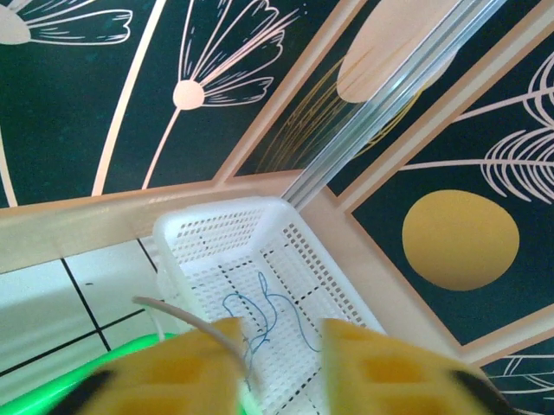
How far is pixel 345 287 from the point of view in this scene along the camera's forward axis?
521 millimetres

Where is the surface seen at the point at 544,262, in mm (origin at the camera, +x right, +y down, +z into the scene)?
(406, 80, 512)

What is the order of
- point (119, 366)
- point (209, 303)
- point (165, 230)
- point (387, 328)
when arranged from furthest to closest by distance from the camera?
point (387, 328) > point (209, 303) > point (165, 230) > point (119, 366)

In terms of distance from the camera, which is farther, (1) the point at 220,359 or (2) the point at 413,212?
(2) the point at 413,212

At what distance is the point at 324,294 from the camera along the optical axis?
54.2cm

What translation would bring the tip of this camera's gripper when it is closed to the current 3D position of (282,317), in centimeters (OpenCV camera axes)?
(1.0, 13.6, 44.2)

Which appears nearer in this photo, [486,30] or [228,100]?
[228,100]

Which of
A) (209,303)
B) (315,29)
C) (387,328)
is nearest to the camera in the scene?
(315,29)

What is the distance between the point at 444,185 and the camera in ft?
1.886

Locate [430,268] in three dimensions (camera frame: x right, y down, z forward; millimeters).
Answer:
(279, 106, 611)

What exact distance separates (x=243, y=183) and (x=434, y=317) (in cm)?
42.2

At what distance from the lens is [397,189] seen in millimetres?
622

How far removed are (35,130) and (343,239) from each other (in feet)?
1.843

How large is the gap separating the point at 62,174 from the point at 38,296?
15.5 cm

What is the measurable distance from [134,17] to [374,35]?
1.021 feet

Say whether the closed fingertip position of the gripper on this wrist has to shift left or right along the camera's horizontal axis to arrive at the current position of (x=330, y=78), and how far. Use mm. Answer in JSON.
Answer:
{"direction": "right", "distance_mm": 71}

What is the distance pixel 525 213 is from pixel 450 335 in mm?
247

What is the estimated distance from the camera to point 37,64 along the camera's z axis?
0.210 meters

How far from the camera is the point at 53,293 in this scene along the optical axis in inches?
14.64

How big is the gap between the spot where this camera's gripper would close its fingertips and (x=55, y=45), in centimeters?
22.2

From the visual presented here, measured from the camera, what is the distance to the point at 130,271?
440mm

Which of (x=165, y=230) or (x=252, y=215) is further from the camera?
(x=252, y=215)

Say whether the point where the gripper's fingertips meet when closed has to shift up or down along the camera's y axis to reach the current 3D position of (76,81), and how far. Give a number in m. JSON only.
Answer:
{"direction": "up", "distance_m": 0.123}

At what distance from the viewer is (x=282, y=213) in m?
0.561

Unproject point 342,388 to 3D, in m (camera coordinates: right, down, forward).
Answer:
(0.013, 0.036, 0.068)

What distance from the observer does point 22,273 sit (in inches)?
14.37

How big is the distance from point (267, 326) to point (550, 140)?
0.488 m
